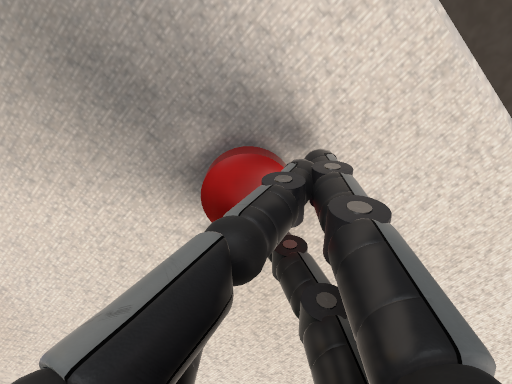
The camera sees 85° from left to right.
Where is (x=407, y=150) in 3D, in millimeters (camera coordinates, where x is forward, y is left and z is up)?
(154, -83, 23)

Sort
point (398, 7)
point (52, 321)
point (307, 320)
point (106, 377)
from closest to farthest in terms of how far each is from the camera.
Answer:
point (106, 377)
point (307, 320)
point (398, 7)
point (52, 321)

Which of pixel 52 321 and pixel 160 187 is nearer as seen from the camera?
pixel 160 187

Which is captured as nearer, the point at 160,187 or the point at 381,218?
the point at 381,218

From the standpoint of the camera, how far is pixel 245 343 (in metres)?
0.23

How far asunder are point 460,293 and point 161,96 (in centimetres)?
23.8

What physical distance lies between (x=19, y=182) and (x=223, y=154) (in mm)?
119

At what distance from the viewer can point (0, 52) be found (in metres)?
0.13

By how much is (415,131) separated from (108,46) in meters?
0.16

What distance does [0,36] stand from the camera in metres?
0.13

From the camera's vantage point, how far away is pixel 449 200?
168 millimetres

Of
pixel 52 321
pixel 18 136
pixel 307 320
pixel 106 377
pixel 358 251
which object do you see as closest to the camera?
pixel 106 377

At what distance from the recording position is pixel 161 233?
0.581 ft

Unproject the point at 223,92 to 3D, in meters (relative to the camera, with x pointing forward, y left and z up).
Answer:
(0.139, 0.016, 0.049)

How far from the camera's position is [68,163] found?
155 mm

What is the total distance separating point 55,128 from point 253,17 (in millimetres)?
115

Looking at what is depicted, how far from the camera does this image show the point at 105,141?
15.0 cm

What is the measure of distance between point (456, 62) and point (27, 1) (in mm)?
197

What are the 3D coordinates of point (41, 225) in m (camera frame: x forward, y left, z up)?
(0.173, 0.133, -0.021)

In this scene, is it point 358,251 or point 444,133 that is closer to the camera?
point 358,251

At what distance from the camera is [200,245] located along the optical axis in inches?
2.58

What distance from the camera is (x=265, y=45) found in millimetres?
130

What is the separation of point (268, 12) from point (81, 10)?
0.269 feet
